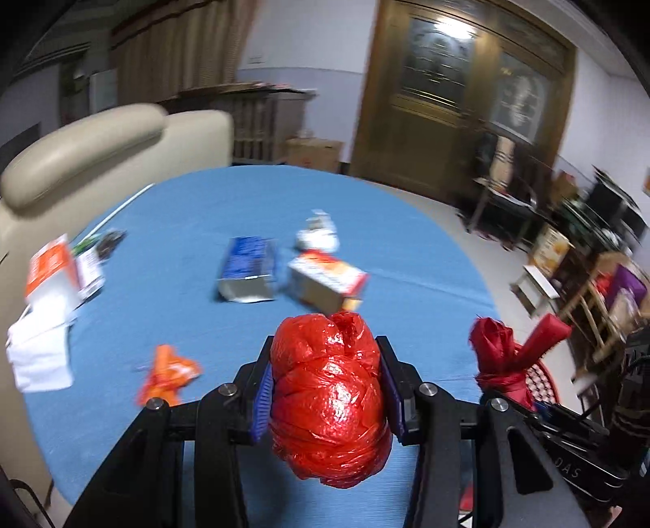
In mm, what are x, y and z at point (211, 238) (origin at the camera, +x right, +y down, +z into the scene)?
(-190, -68, 385)

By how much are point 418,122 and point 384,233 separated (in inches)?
88.48

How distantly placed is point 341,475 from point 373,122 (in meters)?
2.650

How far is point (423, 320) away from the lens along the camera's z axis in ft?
1.019

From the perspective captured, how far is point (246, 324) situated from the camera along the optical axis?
10.66 inches

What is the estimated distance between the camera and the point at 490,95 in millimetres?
1525

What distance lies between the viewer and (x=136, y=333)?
231 mm

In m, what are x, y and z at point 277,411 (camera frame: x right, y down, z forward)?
(-0.018, 0.050, 0.084)

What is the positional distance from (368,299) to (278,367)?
24.3 centimetres

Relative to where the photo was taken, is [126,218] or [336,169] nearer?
[126,218]

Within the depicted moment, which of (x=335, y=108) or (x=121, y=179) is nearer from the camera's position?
(x=121, y=179)

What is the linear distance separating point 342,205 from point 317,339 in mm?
474

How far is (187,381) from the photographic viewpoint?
198mm

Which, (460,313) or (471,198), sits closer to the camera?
(460,313)

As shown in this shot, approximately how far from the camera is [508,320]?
1.187m

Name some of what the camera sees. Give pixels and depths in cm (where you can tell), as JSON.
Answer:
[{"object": "crumpled red plastic bag", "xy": [329, 398], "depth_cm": 8.0}, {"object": "cream chair", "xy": [102, 142]}, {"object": "orange wrapper", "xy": [167, 374], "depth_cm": 18.6}, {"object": "crumpled white wrapper", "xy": [317, 234], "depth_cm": 37.0}, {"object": "blue table", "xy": [406, 228], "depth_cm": 49.9}]

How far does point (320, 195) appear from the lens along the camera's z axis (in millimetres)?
559

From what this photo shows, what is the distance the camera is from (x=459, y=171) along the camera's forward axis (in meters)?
2.152
